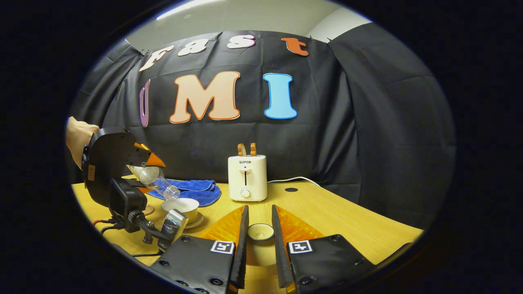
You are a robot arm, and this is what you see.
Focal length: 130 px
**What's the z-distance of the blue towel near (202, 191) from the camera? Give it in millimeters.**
454 mm.

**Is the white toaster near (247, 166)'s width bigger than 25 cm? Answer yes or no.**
No.

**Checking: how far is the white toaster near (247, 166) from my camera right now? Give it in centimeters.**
40 cm.

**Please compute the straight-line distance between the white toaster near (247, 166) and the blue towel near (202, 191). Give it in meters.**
0.23 m.

